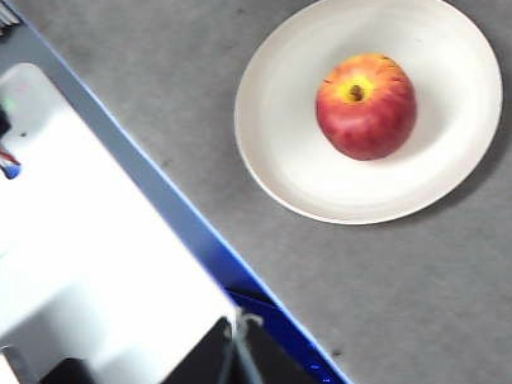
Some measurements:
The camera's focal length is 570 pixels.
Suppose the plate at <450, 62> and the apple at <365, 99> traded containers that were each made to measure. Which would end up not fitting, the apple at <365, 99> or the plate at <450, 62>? The plate
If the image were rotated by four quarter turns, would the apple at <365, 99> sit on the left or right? Right
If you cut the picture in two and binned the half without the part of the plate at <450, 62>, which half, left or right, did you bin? Left
